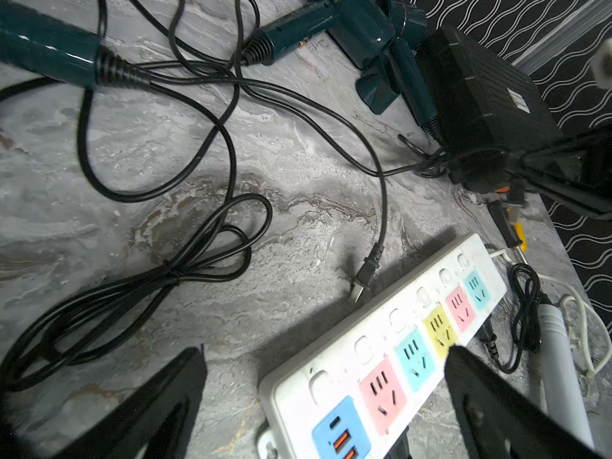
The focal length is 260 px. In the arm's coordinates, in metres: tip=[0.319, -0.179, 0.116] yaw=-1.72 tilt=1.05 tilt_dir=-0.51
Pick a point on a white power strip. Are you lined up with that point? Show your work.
White power strip: at (382, 357)
Spot straight below the gripper: (248, 361)
Offset right in the image: about 0.093 m
Offset up in the image: about 0.001 m
Image right, in the arm's axes = (cos(yaw), sin(yaw)) = (cos(-1.72), sin(-1.72)) = (-0.149, -0.989)
Image up, in the arm's axes = (-sin(yaw), cos(yaw)) = (0.989, -0.149)
Move = offset right * image right + offset up * image up = 0.093 * (-0.149, -0.989) + 0.001 * (0.989, -0.149) = (-0.013, -0.092) m
New position = tip + move = (0.319, -0.179) + (-0.013, -0.092) = (0.306, -0.271) m
Length of the move = sqrt((-0.013)^2 + (-0.092)^2) = 0.093 m
Lined up (within 0.02 m)? 0.093 >= 0.02, so no
